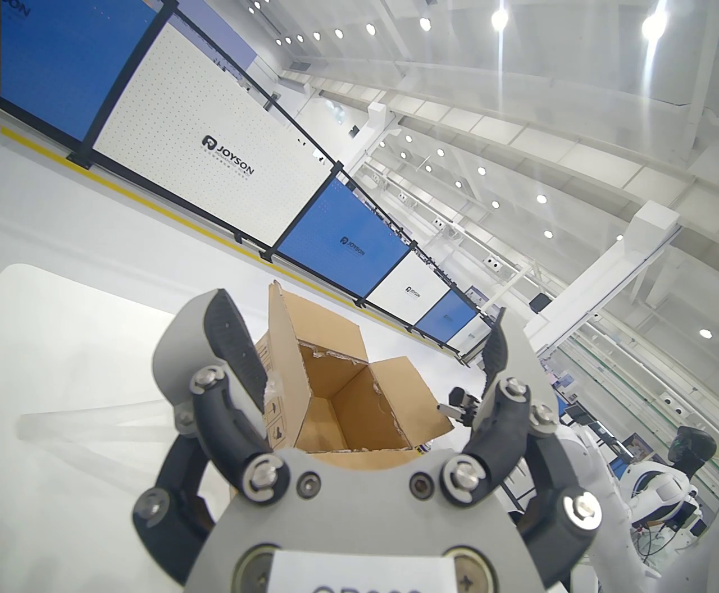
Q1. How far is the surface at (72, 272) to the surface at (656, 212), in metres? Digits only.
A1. 9.56

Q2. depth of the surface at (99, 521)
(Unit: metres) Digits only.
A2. 0.27

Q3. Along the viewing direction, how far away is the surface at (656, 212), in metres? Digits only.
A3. 5.76

